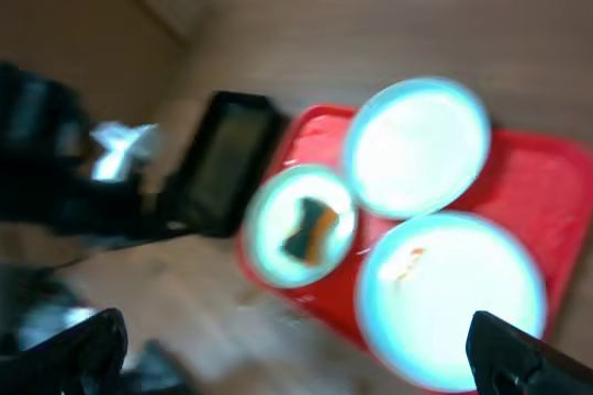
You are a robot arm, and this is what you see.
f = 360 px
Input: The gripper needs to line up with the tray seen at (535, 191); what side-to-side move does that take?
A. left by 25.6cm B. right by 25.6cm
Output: B.
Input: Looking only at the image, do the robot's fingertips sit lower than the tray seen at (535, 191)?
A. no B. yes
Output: B.
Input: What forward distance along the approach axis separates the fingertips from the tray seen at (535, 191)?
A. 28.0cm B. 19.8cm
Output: A.
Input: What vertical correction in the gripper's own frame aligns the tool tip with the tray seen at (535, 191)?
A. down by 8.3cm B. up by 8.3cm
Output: A.
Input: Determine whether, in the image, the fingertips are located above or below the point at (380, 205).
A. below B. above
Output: A.
